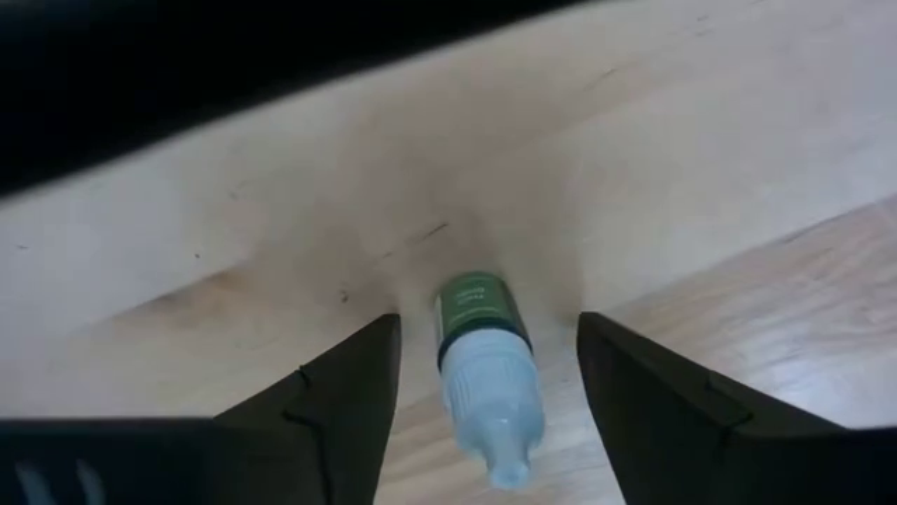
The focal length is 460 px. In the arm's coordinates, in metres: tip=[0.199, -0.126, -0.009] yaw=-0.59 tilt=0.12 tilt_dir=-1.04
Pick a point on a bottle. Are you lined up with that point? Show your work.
Bottle: at (487, 366)
Going straight down, the gripper lands at: (493, 336)
Error right in the image: about -0.007 m
Error up in the image: about 0.014 m (measured in the arm's xy plane; from this camera angle, the point appears below the landing spot)
Image right, in the arm's axes = (cos(yaw), sin(yaw)) = (cos(-0.59), sin(-0.59)) = (0.831, -0.556)
Image up, in the arm's axes = (-sin(yaw), cos(yaw)) = (0.556, 0.831)
Move = error right * image right + error up * image up = -0.007 * (0.831, -0.556) + 0.014 * (0.556, 0.831) = (0.002, 0.016) m
New position = tip + move = (0.199, -0.126) + (0.002, 0.016) = (0.201, -0.110) m
Distance to move = sqrt(0.002^2 + 0.016^2) = 0.016 m
Lined up (within 0.02 m)? 0.016 < 0.02, so yes
